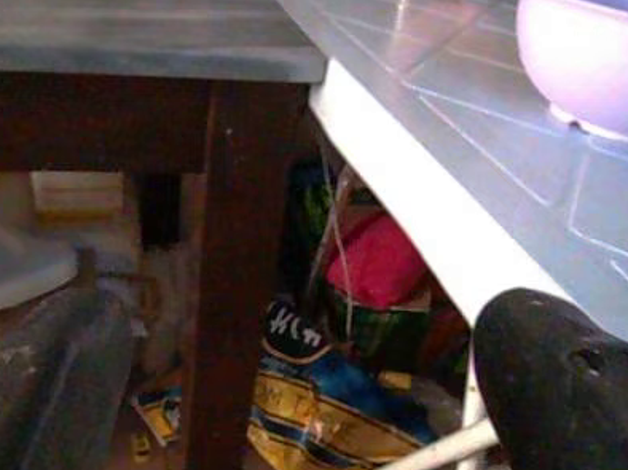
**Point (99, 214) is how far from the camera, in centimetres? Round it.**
Around 95cm.

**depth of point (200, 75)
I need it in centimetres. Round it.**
I'd estimate 39cm.

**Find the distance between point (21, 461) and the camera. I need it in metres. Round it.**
Point (21, 461) sits about 0.06m away.

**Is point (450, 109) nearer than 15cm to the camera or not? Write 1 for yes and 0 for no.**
0

